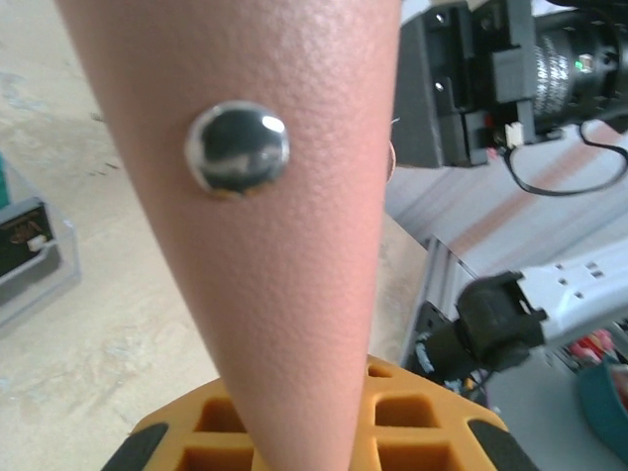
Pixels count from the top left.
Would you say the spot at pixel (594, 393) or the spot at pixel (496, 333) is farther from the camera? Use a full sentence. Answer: Of the spot at pixel (594, 393) and the spot at pixel (496, 333), the one with the larger depth is the spot at pixel (594, 393).
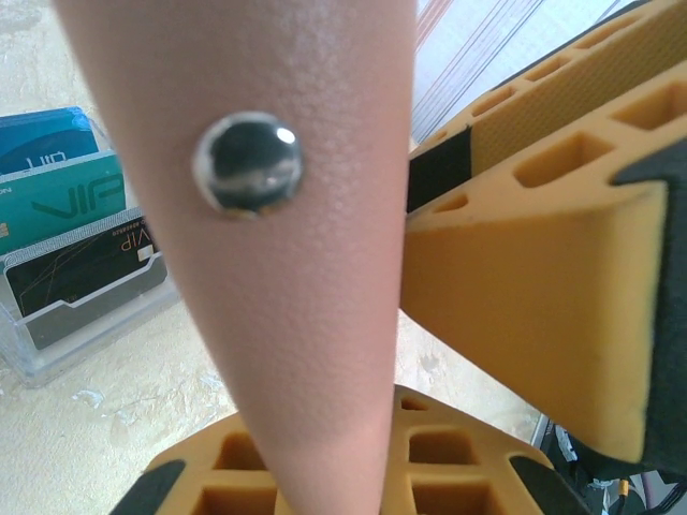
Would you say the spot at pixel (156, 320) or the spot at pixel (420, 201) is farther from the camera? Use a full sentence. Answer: Of the spot at pixel (156, 320) and the spot at pixel (420, 201), the one with the larger depth is the spot at pixel (156, 320).
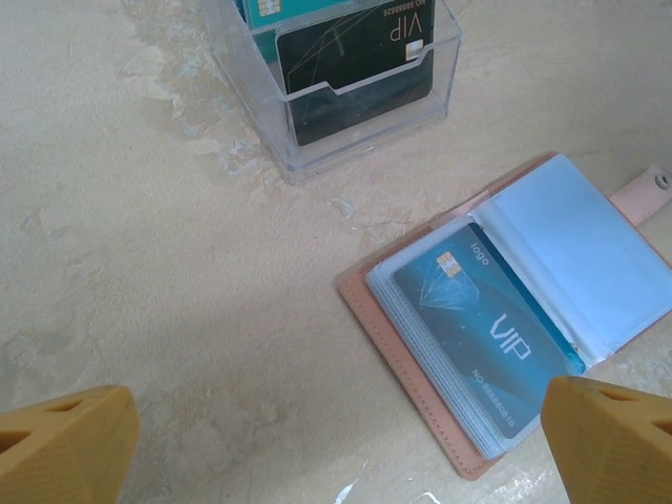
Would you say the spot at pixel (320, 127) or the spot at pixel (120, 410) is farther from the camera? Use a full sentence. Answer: Of the spot at pixel (320, 127) and the spot at pixel (120, 410), the one with the larger depth is the spot at pixel (320, 127).
